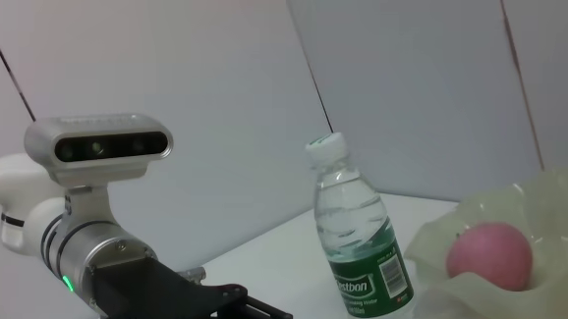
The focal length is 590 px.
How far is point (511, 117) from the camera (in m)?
0.60
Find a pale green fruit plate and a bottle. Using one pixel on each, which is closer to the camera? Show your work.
Pale green fruit plate: at (538, 304), depth ~ 41.4 cm
Bottle: at (364, 261), depth ~ 47.7 cm
Depths: 41.4 < 47.7
Closer: pale green fruit plate
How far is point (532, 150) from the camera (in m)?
0.60
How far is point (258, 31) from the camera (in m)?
0.88
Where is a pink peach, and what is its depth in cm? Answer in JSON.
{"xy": [490, 255], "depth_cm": 47.9}
